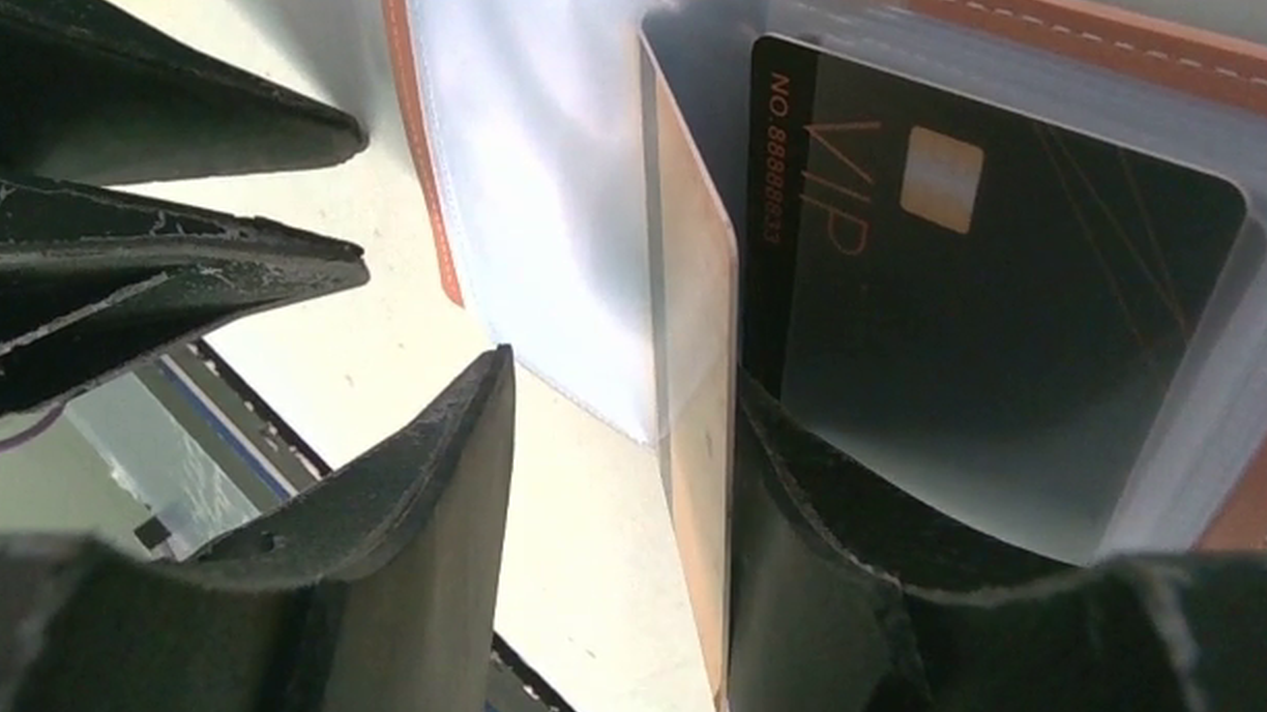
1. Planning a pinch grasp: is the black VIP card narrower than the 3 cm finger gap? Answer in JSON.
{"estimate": false}
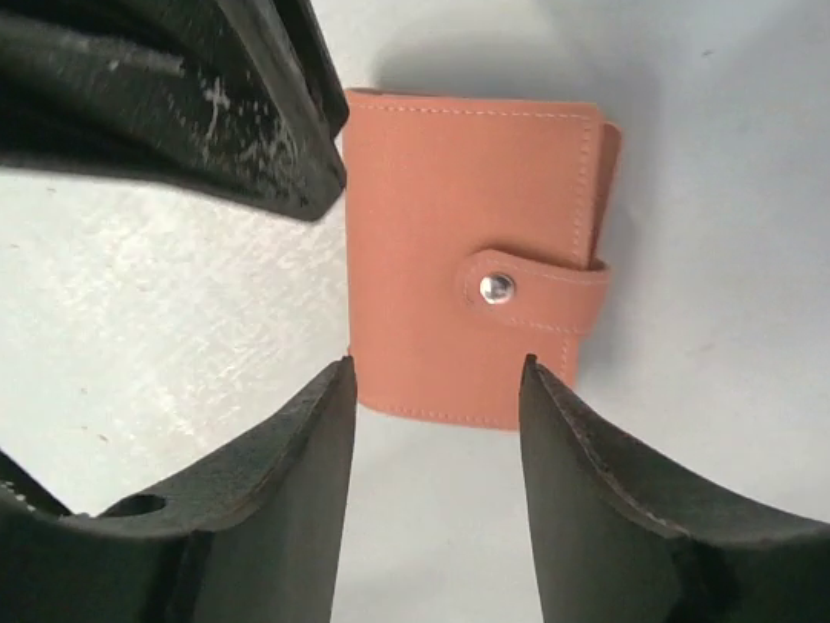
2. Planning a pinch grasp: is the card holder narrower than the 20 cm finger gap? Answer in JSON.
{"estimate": true}
